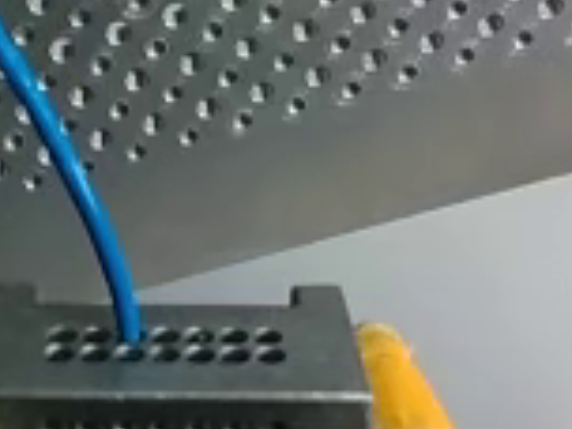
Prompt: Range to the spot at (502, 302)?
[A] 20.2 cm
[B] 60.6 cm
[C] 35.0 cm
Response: B

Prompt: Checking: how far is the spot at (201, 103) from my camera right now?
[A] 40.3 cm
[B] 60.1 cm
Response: A

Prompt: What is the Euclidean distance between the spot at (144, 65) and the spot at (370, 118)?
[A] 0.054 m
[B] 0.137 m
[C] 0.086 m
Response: C

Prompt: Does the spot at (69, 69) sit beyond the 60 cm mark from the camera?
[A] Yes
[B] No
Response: B

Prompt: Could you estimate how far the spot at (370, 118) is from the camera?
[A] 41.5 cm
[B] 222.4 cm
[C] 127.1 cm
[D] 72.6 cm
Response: A

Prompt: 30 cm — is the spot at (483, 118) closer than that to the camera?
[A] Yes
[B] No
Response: B

